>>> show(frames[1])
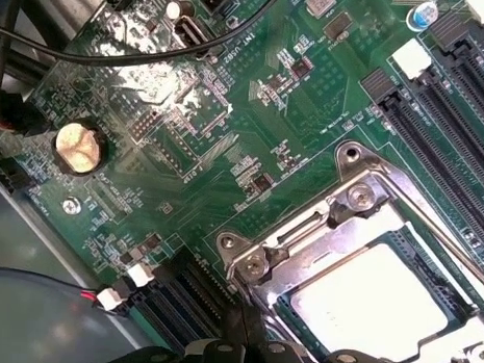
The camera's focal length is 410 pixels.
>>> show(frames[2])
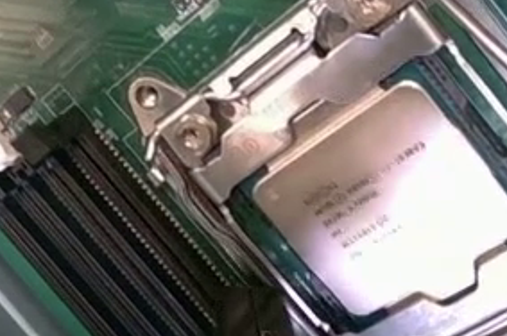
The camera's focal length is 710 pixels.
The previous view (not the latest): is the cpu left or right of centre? Right.
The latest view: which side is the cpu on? Right.
